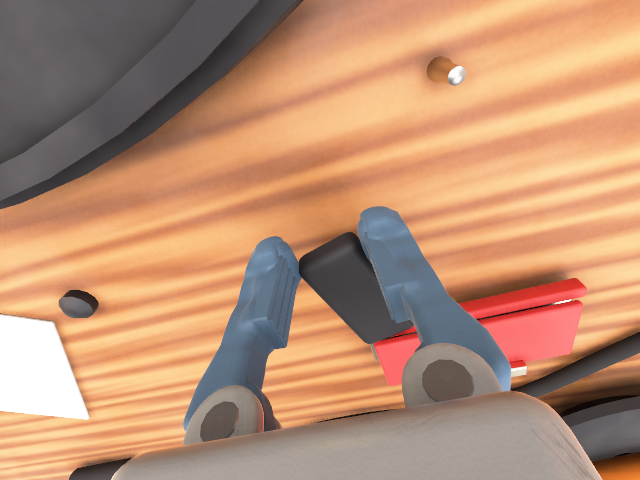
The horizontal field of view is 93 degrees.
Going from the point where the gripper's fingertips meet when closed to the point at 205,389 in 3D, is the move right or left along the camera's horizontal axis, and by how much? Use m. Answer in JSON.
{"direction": "left", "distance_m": 0.033}

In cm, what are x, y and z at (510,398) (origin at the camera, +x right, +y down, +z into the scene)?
(2.6, 2.2, 4.1)

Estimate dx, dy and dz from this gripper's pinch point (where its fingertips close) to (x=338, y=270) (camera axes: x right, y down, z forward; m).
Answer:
(0.004, 0.009, -0.005)

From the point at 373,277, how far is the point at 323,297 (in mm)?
23

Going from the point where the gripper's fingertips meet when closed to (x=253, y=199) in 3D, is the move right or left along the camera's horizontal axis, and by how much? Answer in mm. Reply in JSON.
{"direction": "left", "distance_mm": 37}

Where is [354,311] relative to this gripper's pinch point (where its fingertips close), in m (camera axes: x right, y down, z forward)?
(0.012, 0.029, 0.009)

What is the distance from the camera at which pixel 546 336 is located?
0.184m

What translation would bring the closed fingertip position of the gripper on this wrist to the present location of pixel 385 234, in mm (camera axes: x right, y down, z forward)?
(19, -4, -21)

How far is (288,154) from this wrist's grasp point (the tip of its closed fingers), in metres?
0.049

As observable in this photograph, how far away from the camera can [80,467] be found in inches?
13.45

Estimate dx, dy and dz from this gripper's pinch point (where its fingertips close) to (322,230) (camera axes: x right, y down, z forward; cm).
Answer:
(-0.2, -0.8, 4.1)

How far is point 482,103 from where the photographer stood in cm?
12.8

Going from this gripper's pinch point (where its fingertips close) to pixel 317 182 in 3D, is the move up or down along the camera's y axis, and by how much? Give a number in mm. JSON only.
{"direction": "up", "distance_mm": 31}

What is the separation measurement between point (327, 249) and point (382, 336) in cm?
5.6

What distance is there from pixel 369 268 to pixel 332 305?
0.98 inches

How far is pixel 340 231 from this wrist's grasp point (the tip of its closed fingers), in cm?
4.3

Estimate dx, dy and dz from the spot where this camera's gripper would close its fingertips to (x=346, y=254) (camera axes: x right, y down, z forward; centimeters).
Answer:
(0.7, 0.3, -0.9)

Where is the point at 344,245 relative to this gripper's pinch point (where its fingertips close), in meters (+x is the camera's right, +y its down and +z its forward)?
(0.006, 0.000, -0.009)

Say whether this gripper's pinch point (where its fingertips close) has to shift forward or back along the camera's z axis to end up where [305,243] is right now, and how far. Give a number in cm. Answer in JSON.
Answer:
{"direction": "forward", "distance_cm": 4.6}

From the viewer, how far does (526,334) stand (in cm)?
18.3
